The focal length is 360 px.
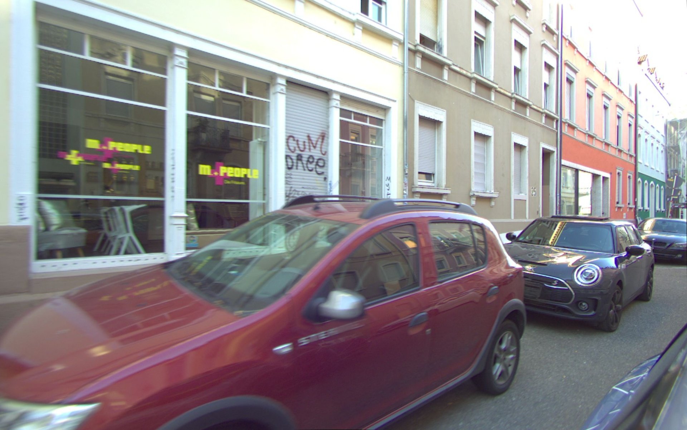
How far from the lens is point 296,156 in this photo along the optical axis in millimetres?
6500

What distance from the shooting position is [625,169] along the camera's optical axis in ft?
69.6

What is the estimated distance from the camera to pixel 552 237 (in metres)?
6.89

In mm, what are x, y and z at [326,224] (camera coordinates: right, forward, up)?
(-81, 2260, -84)

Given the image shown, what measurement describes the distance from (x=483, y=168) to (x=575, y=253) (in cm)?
614

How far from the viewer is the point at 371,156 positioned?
8.45 m

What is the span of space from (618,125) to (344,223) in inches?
961

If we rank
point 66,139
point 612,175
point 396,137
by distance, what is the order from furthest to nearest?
point 612,175
point 66,139
point 396,137

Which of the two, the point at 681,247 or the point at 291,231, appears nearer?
the point at 291,231

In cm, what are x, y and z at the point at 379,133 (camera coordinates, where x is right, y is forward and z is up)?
(94, 832, 175)

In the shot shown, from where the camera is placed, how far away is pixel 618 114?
2025 centimetres

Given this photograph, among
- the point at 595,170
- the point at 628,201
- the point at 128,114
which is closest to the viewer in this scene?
the point at 128,114

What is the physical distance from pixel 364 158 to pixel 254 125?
124 inches

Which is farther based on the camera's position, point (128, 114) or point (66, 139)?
point (66, 139)

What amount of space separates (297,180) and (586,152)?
15.9 m

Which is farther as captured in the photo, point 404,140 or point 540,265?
point 404,140

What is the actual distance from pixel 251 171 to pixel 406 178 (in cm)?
366

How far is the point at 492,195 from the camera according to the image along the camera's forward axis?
1078 centimetres

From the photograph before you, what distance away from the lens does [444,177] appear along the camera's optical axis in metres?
9.23

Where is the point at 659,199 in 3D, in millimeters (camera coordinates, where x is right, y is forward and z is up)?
(25526, 28286, 859)

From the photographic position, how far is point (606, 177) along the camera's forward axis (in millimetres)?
19682

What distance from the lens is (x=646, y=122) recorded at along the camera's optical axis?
24.5m

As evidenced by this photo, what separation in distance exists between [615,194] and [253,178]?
71.1 feet
